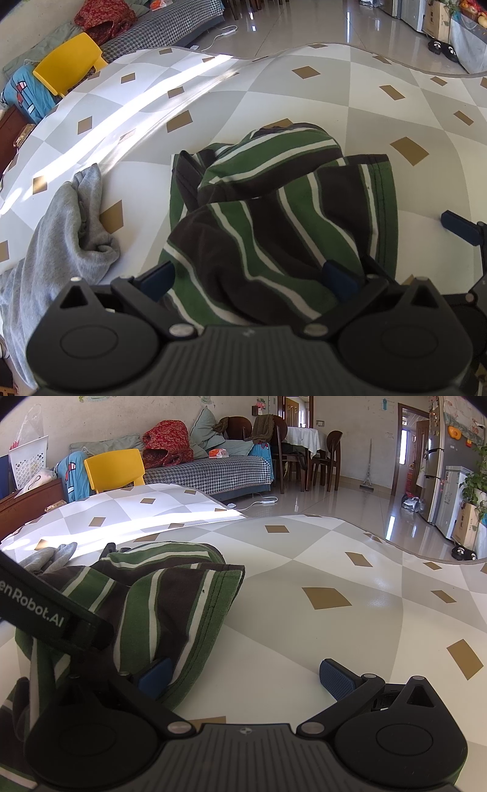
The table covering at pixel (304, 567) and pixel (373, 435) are 466.9cm apart.
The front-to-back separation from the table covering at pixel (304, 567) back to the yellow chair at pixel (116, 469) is 38.7cm.
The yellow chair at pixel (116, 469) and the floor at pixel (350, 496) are 264.3cm apart.
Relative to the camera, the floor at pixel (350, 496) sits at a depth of 239.0cm.
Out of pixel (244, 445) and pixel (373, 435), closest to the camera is pixel (244, 445).
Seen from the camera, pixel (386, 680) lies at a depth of 14.0cm.
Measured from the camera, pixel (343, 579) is 28.9cm away.
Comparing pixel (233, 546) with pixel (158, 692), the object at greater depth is pixel (233, 546).
